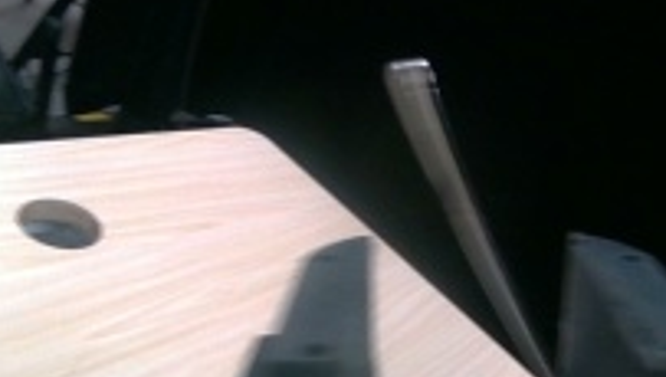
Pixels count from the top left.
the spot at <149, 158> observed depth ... 22.7 inches
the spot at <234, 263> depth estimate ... 20.1 inches
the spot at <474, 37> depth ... 48.3 inches
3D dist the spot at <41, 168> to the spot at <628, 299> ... 19.1 inches
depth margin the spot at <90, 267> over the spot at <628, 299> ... 14.4 inches
